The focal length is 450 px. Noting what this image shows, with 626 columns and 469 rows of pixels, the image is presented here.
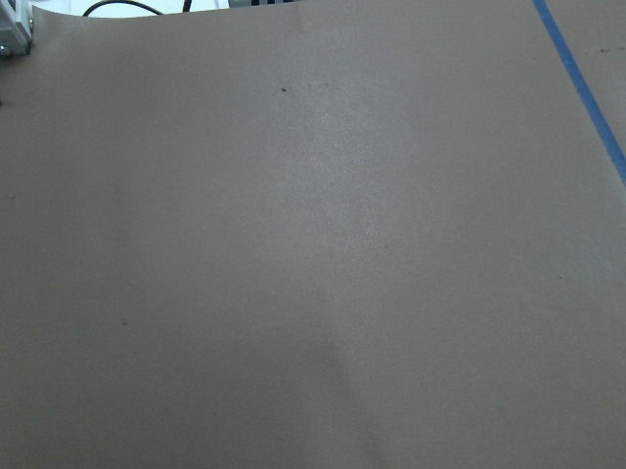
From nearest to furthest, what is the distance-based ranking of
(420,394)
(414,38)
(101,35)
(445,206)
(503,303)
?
(420,394) → (503,303) → (445,206) → (101,35) → (414,38)

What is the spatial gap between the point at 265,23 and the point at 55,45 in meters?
0.142

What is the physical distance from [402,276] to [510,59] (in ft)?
0.634

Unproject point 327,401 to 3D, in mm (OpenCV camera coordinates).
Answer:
(7, 87, 234)

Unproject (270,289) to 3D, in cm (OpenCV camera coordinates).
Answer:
(-2.5, 3.2, 25.4)

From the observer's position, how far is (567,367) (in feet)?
0.823

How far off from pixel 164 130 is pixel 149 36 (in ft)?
0.257

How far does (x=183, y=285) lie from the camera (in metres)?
0.250

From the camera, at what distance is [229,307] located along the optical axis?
24.8cm

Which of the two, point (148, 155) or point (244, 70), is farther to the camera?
point (244, 70)

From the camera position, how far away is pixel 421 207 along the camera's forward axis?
0.281m

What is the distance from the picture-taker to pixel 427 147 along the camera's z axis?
29.8 cm

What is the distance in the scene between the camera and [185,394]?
229mm

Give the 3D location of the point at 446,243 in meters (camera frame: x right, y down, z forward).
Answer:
(0.080, 0.006, 0.273)

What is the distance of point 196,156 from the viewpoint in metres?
0.281

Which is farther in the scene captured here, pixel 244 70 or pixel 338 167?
pixel 244 70

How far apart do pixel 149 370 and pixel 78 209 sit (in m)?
0.103

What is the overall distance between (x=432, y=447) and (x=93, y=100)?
286 mm

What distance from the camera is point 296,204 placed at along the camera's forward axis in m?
0.275

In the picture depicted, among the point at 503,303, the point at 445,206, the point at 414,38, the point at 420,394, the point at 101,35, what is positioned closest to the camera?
the point at 420,394

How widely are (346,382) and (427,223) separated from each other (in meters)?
0.107

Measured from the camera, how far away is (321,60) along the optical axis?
31.8 cm

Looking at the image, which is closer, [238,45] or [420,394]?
[420,394]
